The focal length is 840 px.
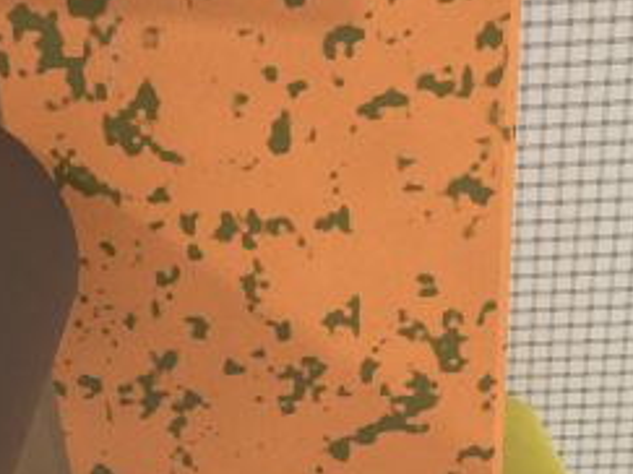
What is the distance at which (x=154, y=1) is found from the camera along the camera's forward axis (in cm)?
11.0

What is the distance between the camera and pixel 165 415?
13.0 cm

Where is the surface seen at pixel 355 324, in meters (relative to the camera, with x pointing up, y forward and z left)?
(-0.013, 0.126, -0.006)

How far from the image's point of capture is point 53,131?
115 mm

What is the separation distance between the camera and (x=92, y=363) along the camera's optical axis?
0.417ft

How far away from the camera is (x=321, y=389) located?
13.0 cm

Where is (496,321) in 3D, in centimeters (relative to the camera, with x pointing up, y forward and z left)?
(-1.3, 12.7, -2.6)

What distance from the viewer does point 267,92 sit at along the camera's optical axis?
11.5 cm

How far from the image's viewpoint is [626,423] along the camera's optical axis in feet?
3.119

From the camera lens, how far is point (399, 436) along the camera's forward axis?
133mm

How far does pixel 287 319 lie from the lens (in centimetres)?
12.6
